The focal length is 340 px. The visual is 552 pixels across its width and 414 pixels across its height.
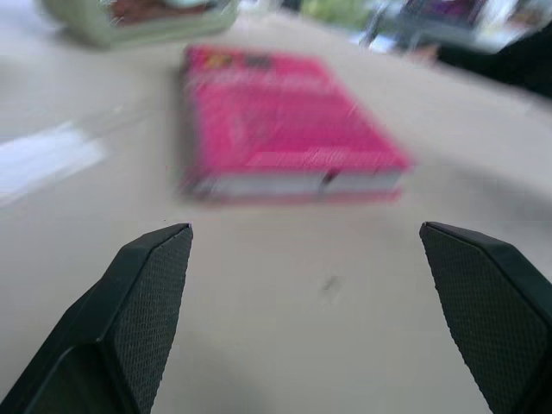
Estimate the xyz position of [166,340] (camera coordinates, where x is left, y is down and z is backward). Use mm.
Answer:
(26, 31, -80)

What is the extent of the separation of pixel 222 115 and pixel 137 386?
217mm

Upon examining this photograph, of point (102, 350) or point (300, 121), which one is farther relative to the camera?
point (300, 121)

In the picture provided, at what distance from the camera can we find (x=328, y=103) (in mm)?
306

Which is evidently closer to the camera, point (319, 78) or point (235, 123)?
point (235, 123)

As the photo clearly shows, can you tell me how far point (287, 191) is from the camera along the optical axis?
0.231m

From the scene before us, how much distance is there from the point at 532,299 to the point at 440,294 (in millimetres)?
32

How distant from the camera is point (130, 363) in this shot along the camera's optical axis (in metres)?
0.061

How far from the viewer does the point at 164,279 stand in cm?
7.9

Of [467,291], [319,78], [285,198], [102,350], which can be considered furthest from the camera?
[319,78]

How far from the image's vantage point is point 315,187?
236 millimetres

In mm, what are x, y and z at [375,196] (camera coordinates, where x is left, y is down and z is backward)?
(-75, -10, -257)

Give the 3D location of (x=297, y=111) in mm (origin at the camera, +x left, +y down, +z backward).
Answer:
(-17, -81, -281)

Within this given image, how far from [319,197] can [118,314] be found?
0.193 m

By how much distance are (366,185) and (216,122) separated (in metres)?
0.117

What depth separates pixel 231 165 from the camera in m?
0.208

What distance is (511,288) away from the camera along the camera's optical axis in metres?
0.065

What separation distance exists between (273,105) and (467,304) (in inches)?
9.22

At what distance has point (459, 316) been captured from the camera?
8.2 cm

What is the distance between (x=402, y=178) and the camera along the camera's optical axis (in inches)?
11.03

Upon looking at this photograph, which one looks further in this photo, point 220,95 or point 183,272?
point 220,95

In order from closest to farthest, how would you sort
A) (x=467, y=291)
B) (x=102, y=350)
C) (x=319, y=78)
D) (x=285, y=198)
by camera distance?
(x=102, y=350), (x=467, y=291), (x=285, y=198), (x=319, y=78)

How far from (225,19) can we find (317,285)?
18.60 inches
